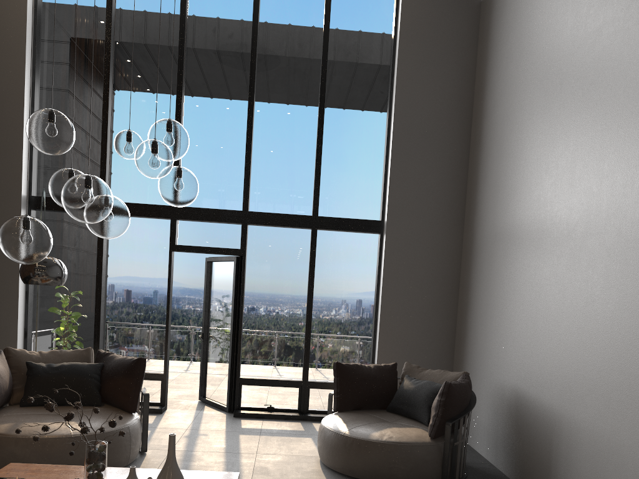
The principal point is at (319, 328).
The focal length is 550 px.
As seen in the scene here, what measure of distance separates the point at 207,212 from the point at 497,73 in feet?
11.8

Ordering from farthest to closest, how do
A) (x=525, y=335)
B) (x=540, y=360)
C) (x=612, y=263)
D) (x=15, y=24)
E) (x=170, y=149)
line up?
(x=15, y=24)
(x=525, y=335)
(x=540, y=360)
(x=612, y=263)
(x=170, y=149)

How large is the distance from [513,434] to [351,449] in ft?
4.94

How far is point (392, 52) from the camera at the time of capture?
664 centimetres

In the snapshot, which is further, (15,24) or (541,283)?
(15,24)

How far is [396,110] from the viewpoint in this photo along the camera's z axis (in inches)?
257

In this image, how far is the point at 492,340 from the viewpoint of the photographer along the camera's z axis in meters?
5.54

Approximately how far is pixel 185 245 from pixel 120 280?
928 mm

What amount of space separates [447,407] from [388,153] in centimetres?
354

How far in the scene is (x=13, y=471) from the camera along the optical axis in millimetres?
3336

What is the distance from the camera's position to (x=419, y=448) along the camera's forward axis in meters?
4.52

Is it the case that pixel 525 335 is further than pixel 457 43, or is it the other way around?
pixel 457 43

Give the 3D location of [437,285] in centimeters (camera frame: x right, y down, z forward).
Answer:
(144, -52, 669)

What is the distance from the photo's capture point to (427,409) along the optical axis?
5024 millimetres

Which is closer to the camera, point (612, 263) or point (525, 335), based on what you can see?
point (612, 263)

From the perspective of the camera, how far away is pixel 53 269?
396 centimetres

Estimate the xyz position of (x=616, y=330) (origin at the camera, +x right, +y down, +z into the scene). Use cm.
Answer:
(189, 1, 347)

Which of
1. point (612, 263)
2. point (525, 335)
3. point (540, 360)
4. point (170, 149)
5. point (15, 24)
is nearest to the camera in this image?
point (170, 149)

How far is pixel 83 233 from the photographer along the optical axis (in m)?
6.66

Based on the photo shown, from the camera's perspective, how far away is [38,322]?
670cm

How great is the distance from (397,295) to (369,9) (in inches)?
139

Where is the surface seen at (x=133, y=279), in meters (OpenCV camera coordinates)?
(-2.29, -0.61, 6.73)

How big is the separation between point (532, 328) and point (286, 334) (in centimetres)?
316
